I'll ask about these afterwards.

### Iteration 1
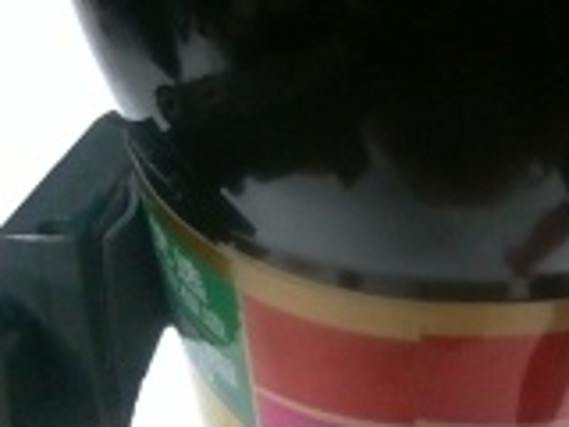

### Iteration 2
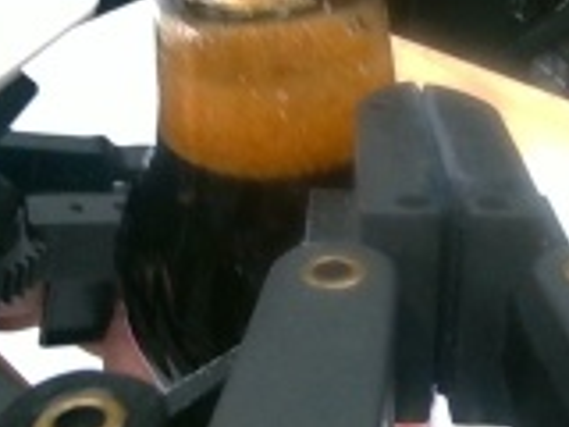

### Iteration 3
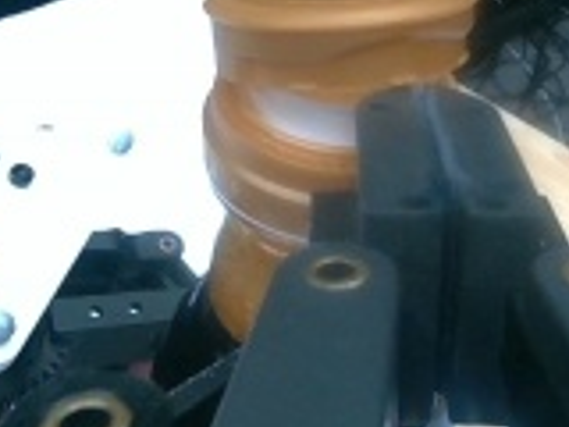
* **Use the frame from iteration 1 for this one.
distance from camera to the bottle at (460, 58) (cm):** 4.7
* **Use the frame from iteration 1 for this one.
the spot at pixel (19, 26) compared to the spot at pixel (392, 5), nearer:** spot at pixel (392, 5)
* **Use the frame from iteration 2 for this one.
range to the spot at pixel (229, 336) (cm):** 12.8
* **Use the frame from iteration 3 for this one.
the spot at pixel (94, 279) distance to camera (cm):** 20.5
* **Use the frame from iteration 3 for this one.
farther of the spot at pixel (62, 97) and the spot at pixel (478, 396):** spot at pixel (62, 97)
